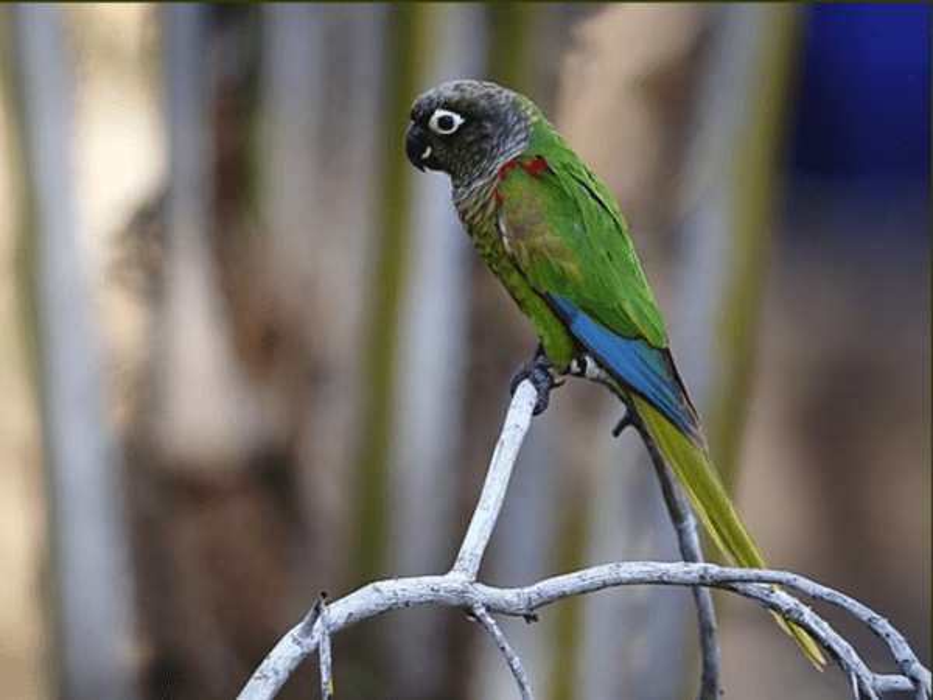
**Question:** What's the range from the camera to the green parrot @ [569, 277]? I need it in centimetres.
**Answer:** I'd estimate 58.6 centimetres.

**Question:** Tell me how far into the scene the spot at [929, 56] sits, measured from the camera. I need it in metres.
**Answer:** About 0.797 metres.

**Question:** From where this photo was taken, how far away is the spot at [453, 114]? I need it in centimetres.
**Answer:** About 59.5 centimetres.

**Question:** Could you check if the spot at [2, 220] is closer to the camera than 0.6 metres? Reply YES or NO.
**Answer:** NO.

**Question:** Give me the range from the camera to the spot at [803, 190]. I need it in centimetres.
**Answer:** It's 80.3 centimetres away.

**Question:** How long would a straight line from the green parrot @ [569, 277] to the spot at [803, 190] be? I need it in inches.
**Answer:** The distance is about 9.9 inches.

